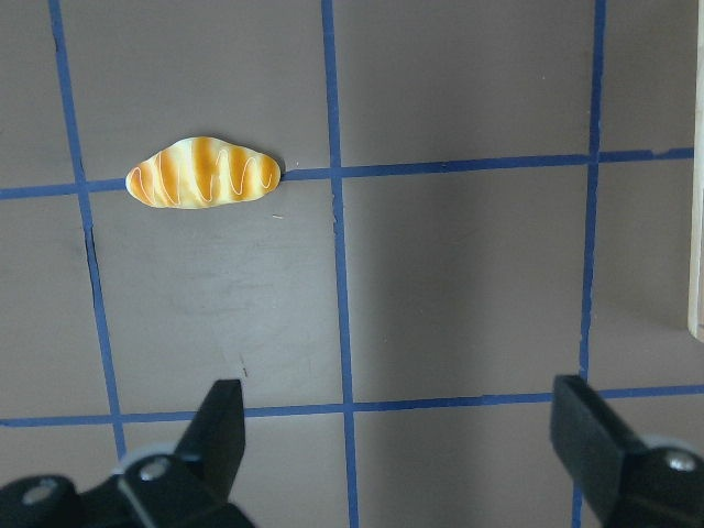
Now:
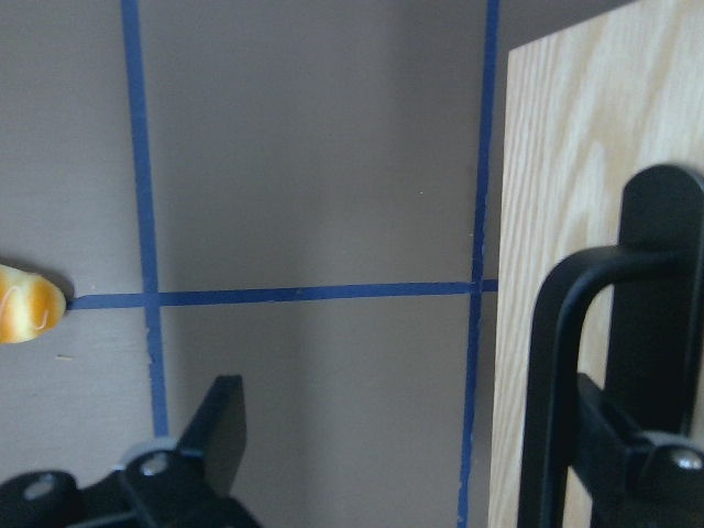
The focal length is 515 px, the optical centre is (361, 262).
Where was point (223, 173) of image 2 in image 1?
[386, 71]
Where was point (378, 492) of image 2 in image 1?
[511, 337]
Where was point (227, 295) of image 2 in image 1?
[389, 168]
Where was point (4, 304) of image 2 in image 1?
[245, 168]
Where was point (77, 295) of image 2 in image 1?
[287, 169]
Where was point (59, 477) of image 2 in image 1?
on the gripper
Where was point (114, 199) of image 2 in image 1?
[310, 96]
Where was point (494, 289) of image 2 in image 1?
[610, 160]
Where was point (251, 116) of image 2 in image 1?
[406, 25]
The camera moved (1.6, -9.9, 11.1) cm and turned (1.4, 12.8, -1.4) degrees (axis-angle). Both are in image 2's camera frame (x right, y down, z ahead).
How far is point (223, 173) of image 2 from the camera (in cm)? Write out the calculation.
Same point in image 1: (386, 71)
Lens distortion: small
Corrected for the turn = (386, 71) rotated by (-1.4, -12.8, 1.4) degrees = (275, 82)
Disparity in y = 82 - 173 = -91 px
Pixels from centre = 82 - 262 = -180 px
Depth = (focal length * move down - pixels from centre * move ahead) / disparity = (515 * (-9.9) - (-180) * 11.1) / (-91) = (-5098.5 - (-1998)) / (-91) = -3100.5 / (-91) = 34.1 cm
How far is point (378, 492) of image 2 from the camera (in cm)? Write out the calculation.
Same point in image 1: (511, 337)
Lens distortion: small
Corrected for the turn = (511, 337) rotated by (-1.4, -12.8, 1.4) degrees = (390, 349)
Disparity in y = 349 - 492 = -143 px
Pixels from centre = 349 - 262 = 87 px
Depth = (focal length * move down - pixels from centre * move ahead) / disparity = (515 * (-9.9) - 87 * 11.1) / (-143) = (-5098.5 - 965.7) / (-143) = -6064.2 / (-143) = 42.4 cm
